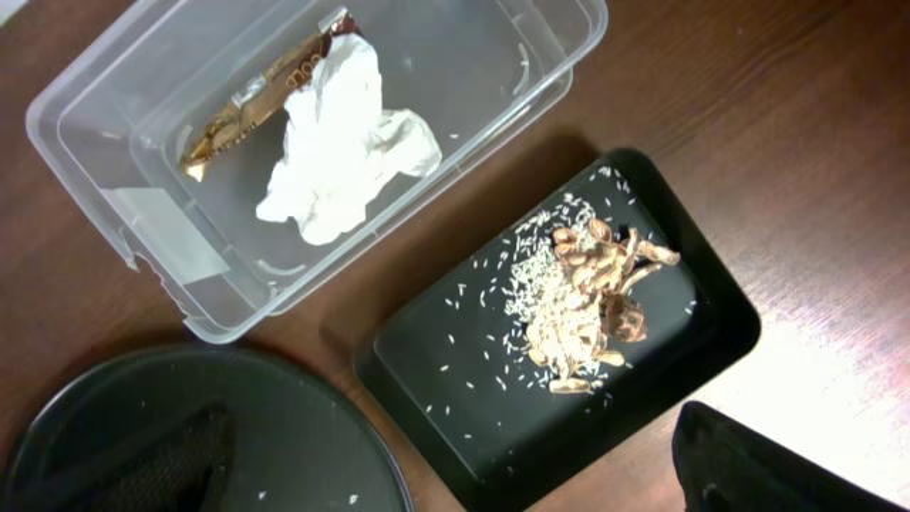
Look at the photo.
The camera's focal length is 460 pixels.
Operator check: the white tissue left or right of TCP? Left, I think.
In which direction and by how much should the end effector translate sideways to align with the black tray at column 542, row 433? Looks like 7.6 centimetres to the right.
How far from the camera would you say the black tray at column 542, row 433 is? The black tray at column 542, row 433 sits about 39.0 centimetres away.
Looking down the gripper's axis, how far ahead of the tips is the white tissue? That'd be 26.4 centimetres.
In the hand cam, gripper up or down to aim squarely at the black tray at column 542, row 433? Go down to aim at the black tray at column 542, row 433.
